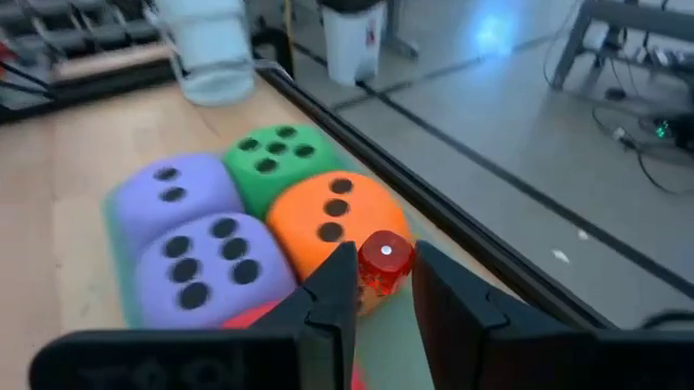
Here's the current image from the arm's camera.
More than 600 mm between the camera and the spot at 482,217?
Yep.
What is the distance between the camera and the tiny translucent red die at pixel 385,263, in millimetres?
94 mm.
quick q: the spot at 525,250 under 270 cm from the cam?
Yep.
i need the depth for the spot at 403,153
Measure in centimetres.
176.0 cm.
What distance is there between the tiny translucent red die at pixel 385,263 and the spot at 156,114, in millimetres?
491 mm.
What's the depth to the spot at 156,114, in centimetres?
47.9 cm.
